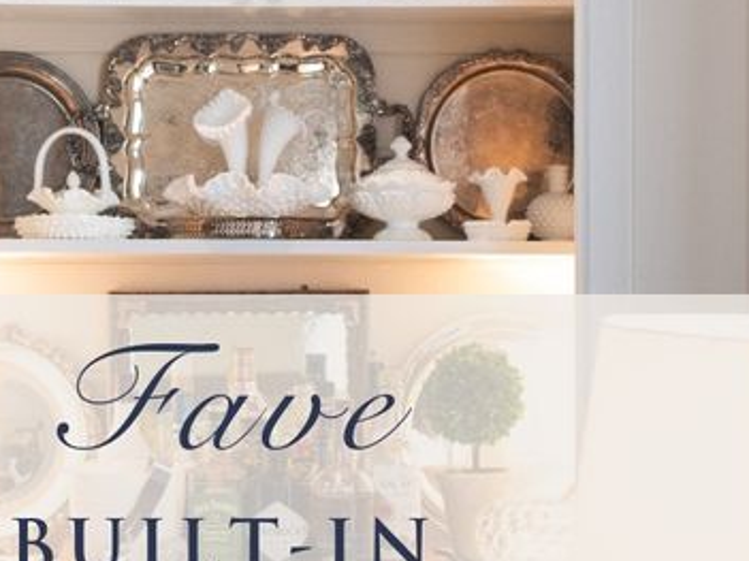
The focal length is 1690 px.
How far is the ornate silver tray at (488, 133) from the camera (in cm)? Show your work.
Opposite edges: (486, 52), (486, 217)
Actual size ≈ 27.1 cm
Size in the image = 217 − 52 = 165 px
Distance = focal length × actual size / size in the image = 1690 × 27.1 / 165 = 277.6 cm
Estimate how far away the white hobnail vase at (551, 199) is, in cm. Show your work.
Opposite edges: (550, 165), (550, 241)
Actual size ≈ 12.0 cm
Size in the image = 241 − 165 = 76 px
Distance = focal length × actual size / size in the image = 1690 × 12.0 / 76 = 266.8 cm
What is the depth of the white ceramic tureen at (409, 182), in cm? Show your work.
Opposite edges: (366, 174), (430, 236)
Actual size ≈ 13.7 cm
Size in the image = √((430 − 366)² + (236 − 174)²) = 89 px
Distance = focal length × actual size / size in the image = 1690 × 13.7 / 89 = 260.1 cm
